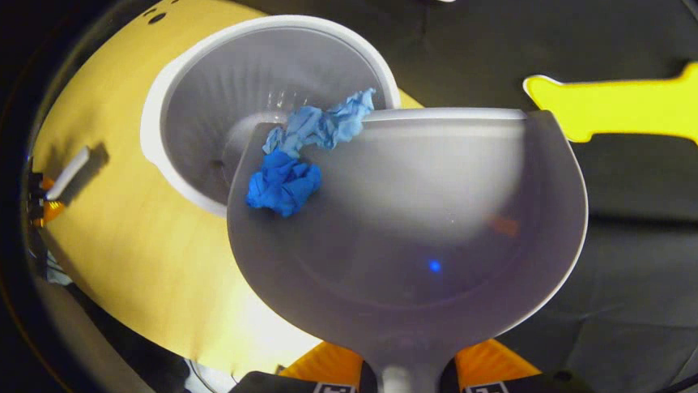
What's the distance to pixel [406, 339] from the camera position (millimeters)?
105 millimeters
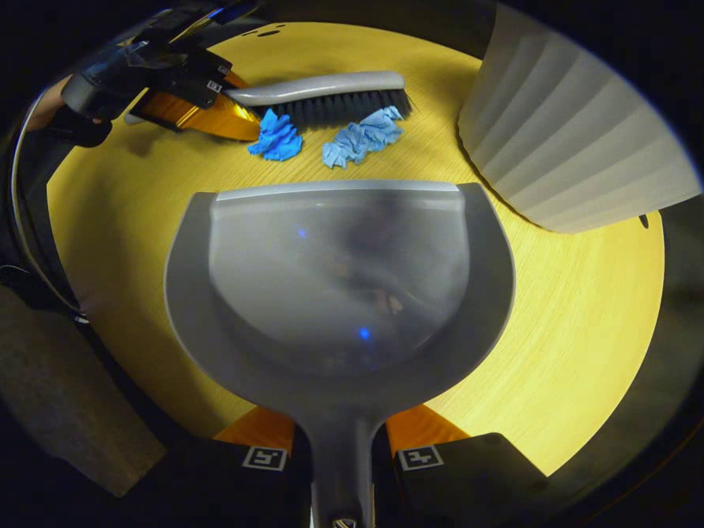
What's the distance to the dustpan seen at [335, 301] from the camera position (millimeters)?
155 millimeters
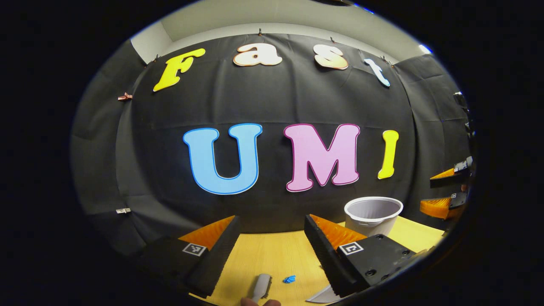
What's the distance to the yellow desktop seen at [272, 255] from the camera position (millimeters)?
453 millimeters
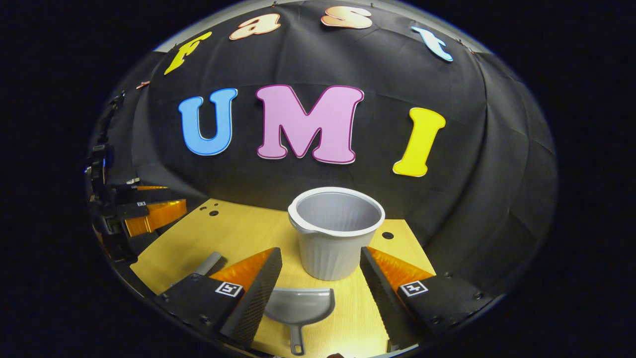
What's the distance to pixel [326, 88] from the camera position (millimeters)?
412 millimeters
